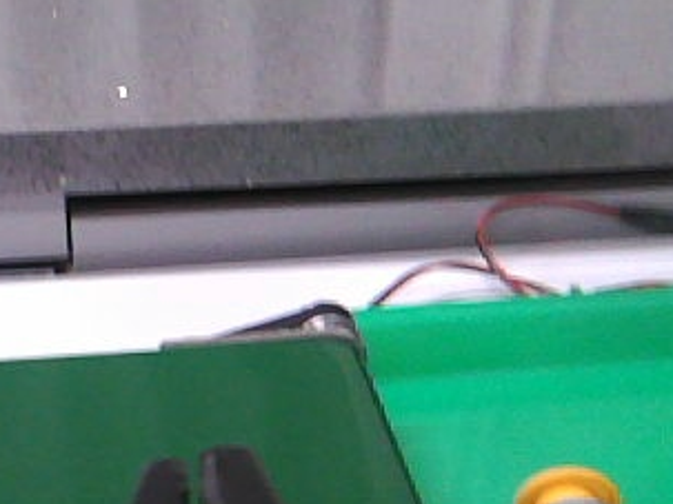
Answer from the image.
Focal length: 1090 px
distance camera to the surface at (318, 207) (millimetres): 624
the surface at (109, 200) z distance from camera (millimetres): 603
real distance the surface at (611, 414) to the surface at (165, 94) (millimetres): 284
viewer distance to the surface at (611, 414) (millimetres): 521
